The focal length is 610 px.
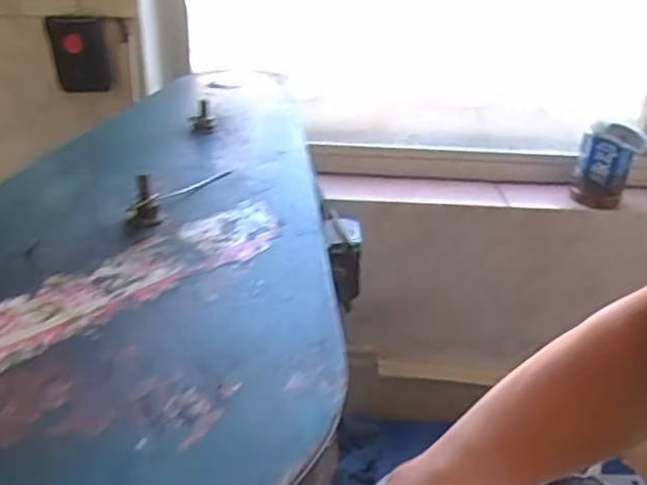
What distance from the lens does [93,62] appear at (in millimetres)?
905

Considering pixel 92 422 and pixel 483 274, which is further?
pixel 483 274

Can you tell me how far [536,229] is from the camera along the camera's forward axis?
1.083 metres

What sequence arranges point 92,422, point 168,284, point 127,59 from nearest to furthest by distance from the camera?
point 92,422 < point 168,284 < point 127,59

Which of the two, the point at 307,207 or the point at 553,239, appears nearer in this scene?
the point at 307,207

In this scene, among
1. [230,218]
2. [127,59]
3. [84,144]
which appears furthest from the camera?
[127,59]

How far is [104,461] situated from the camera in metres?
0.267

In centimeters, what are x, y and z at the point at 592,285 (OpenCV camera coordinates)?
(49.3, 7.9, 112.6)

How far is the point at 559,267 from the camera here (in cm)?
111.3

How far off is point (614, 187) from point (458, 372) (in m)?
0.432

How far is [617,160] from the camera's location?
38.94 inches

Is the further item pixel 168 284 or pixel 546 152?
pixel 546 152

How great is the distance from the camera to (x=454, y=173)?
3.572 feet

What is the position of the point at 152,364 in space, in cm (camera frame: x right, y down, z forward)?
(-9.0, 6.4, 32.2)

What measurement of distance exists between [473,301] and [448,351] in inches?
4.17

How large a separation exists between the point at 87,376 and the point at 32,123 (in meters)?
0.803

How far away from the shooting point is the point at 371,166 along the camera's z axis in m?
1.061

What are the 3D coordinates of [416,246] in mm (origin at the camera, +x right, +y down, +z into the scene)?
(163, 7, 1072)

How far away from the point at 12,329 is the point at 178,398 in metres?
0.105

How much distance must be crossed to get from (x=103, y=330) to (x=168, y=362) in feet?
0.152

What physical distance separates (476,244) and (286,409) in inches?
32.84

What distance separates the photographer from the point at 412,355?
1.146 meters

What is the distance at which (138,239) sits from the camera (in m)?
0.427
